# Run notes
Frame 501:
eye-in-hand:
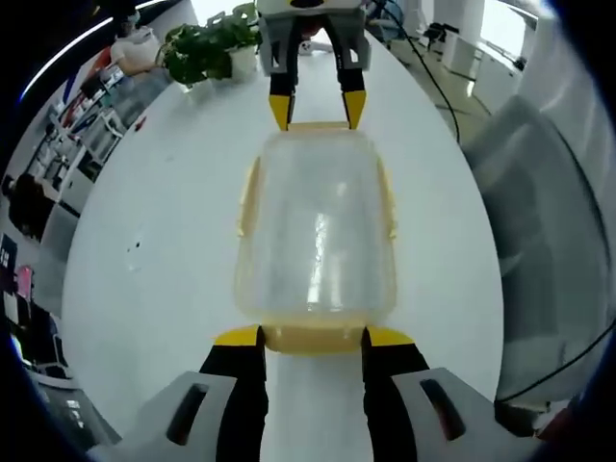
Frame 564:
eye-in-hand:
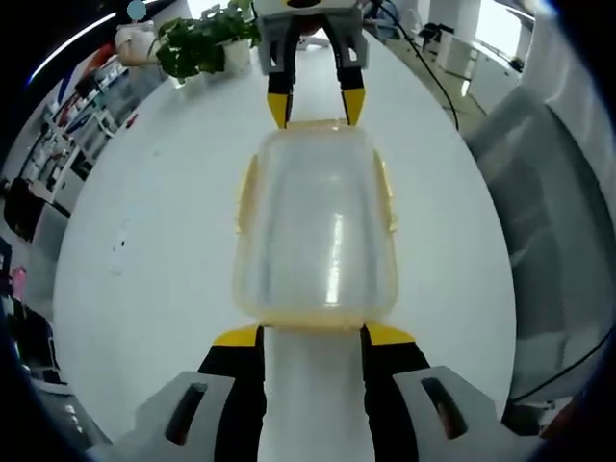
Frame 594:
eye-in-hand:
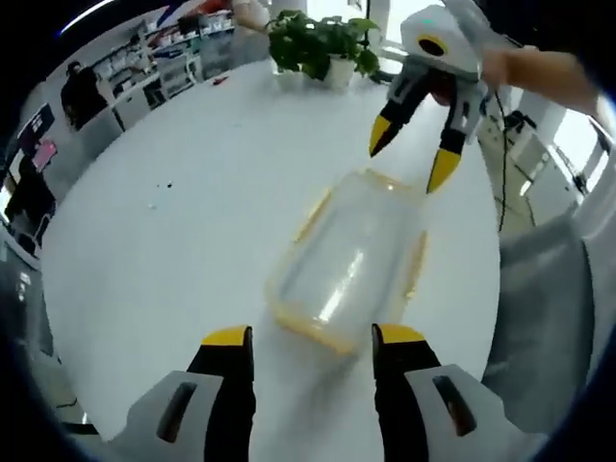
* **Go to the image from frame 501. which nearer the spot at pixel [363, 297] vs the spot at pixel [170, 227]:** The spot at pixel [363, 297].
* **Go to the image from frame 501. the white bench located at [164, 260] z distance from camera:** 256 mm.
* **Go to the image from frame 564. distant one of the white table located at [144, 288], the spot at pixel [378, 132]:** The spot at pixel [378, 132].
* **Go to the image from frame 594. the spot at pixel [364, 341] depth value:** 194 mm.
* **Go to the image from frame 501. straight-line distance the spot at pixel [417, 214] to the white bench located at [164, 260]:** 375 mm.
